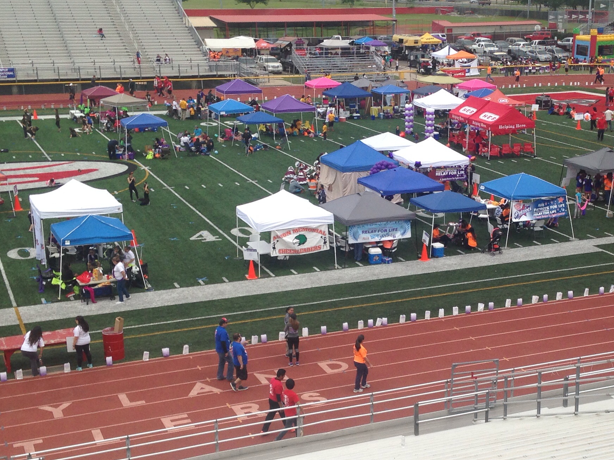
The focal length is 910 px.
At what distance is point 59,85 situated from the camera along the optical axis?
206ft

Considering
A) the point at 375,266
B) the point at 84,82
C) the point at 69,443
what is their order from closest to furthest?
1. the point at 69,443
2. the point at 375,266
3. the point at 84,82

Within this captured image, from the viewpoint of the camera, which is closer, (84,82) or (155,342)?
(155,342)

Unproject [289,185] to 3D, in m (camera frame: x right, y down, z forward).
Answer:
(-0.60, -1.58, 33.06)

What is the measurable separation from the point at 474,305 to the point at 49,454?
442 inches

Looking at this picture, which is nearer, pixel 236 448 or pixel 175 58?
pixel 236 448

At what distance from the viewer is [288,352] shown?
19.5m

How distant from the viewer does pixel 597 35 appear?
75.8 meters

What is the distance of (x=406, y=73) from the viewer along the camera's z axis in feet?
222

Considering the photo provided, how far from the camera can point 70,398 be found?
18.1m

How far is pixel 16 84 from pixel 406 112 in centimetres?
3218

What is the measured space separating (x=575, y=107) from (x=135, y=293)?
115ft

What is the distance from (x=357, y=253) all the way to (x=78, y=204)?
7.84m

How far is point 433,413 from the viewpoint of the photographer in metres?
15.2

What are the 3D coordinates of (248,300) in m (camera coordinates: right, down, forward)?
(-1.47, 1.79, 23.23)

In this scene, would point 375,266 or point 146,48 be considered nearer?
point 375,266

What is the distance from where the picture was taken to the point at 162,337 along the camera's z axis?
20.9 m

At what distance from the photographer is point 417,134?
44693 mm

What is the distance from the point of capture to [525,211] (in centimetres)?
2820

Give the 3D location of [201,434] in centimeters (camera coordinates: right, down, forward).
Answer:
(-172, 335, 1488)

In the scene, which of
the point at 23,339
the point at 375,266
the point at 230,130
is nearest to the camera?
the point at 23,339

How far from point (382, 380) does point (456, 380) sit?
75.1 inches

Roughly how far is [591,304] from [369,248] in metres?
6.80
